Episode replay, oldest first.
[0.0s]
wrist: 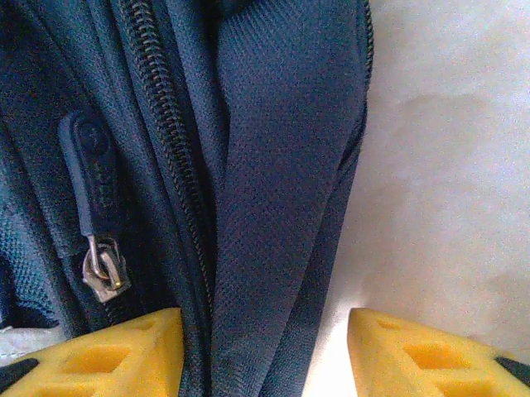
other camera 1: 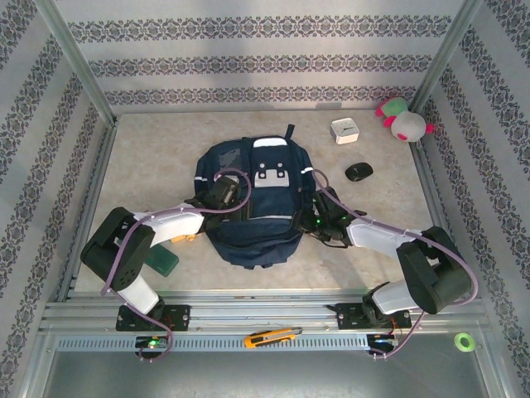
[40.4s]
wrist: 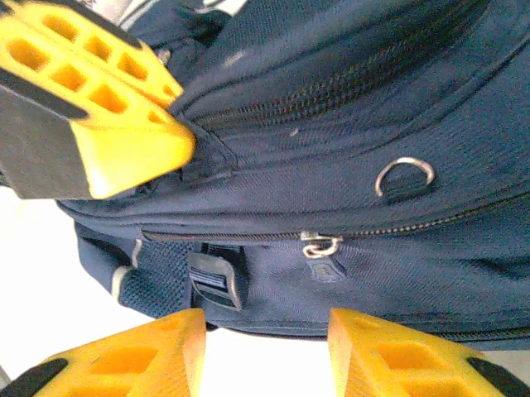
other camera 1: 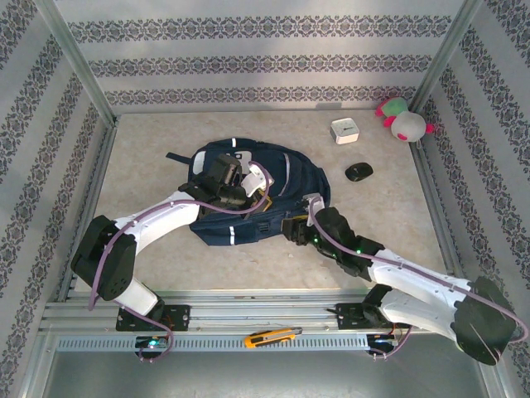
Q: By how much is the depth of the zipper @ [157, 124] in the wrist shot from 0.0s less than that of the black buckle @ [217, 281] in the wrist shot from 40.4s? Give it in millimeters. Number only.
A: 86
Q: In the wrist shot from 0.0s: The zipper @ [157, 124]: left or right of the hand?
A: left
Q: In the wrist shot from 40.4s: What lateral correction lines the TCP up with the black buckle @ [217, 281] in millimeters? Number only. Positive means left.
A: 25
